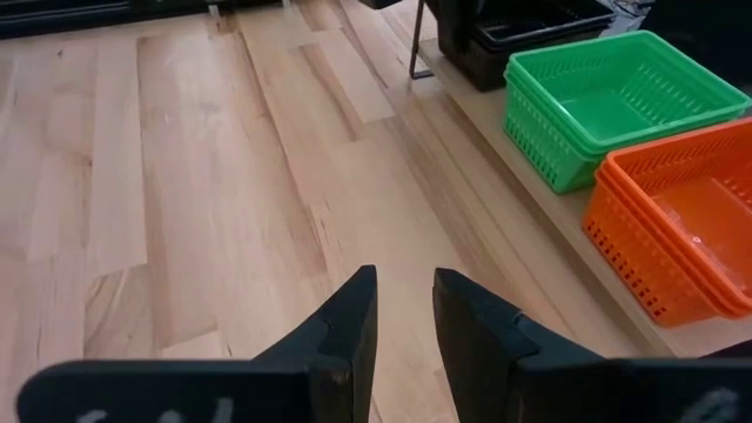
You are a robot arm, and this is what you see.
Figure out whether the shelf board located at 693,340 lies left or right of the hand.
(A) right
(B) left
(A)
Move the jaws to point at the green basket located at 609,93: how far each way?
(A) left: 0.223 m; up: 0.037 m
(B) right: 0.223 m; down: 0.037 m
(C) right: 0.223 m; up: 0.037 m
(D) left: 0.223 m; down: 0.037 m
(C)
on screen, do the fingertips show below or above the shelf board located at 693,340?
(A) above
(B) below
(A)
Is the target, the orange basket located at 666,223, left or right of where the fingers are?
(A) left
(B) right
(B)
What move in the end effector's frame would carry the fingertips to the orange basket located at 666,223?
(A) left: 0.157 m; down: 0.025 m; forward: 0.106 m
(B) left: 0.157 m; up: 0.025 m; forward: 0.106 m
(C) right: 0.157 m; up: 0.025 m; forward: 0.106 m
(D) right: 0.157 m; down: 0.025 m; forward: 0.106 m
(D)
